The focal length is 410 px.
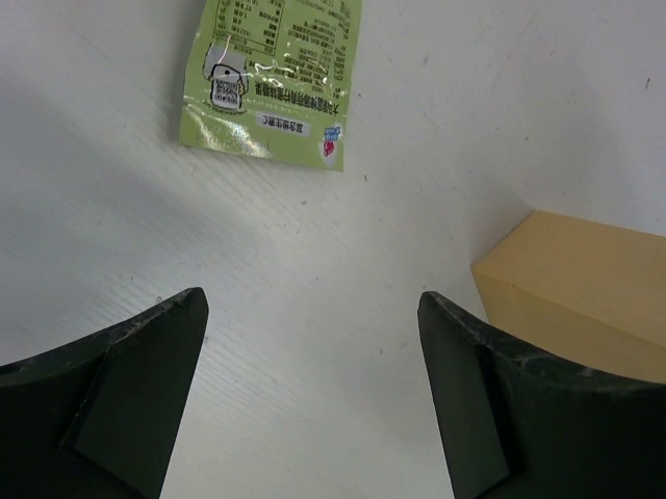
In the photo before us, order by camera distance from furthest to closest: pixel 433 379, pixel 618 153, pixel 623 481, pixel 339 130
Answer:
pixel 618 153 → pixel 339 130 → pixel 433 379 → pixel 623 481

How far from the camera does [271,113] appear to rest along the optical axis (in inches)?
7.97

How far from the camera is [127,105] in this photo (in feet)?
0.597

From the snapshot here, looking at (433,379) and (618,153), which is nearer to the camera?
(433,379)

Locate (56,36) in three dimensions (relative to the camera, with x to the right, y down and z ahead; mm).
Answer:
(-110, -89, 165)

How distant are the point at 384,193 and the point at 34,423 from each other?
8.74 inches

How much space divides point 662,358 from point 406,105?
194 mm

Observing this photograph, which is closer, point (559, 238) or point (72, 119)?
point (72, 119)

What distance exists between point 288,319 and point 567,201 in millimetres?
269

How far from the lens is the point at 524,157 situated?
0.313m

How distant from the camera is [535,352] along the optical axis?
0.088 m

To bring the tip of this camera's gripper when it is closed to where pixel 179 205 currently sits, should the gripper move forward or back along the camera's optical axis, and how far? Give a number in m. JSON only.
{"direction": "forward", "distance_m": 0.053}

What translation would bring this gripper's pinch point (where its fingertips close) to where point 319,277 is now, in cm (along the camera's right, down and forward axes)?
(0.2, -0.2, 10.1)

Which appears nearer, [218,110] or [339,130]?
[218,110]

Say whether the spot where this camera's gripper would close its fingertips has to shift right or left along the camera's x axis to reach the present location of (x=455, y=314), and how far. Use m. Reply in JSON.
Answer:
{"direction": "right", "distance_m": 0.042}

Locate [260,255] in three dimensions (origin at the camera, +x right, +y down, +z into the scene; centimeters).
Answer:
(-3.6, 0.1, 22.9)

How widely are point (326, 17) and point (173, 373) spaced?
0.606 ft

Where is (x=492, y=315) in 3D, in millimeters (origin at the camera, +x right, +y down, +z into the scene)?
(133, 49, 323)

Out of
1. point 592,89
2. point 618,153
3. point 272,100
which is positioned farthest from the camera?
point 618,153

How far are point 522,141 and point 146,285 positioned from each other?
28.1cm

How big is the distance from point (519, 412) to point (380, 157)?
20.0cm

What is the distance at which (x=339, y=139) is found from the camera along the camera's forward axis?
0.750 ft

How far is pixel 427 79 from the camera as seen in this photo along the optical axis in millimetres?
255

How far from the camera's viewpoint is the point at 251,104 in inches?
7.73

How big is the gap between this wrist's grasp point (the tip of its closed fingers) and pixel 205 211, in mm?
90

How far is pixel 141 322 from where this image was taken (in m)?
0.107

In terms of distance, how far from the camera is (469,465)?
0.097 m
